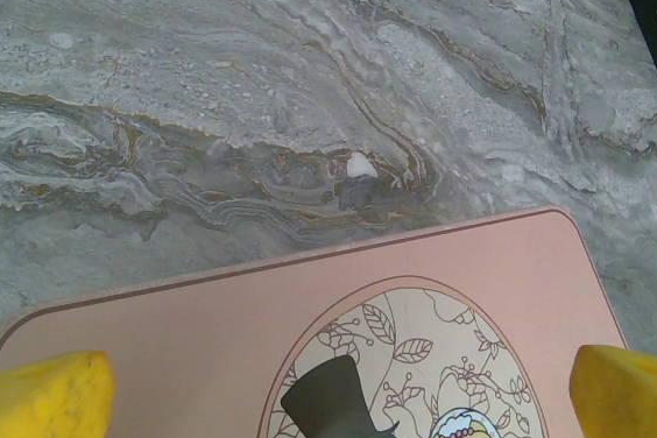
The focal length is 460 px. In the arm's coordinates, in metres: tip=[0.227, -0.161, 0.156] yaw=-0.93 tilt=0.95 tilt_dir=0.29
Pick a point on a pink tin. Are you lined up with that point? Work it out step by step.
Pink tin: pixel (189, 330)
Going straight down, the gripper lands at: (260, 385)
Gap right in the image ≈ -0.024 m
Gap up in the image ≈ 0.015 m
Image right, in the arm's axes = (cos(yaw), sin(yaw)) = (cos(-0.93), sin(-0.93)) = (0.598, -0.802)
Image up, in the arm's axes = (-sin(yaw), cos(yaw)) = (0.802, 0.598)
Move = gap right × image right + gap up × image up = -0.024 × (0.598, -0.802) + 0.015 × (0.802, 0.598) = (-0.002, 0.028) m
Goal = tip + move = (0.227, -0.161) + (-0.002, 0.028) = (0.225, -0.133) m
Distance to move = √((-0.002)² + 0.028²) = 0.028 m
Lined up (within 0.02 m)? 0.028 ≥ 0.02, so no
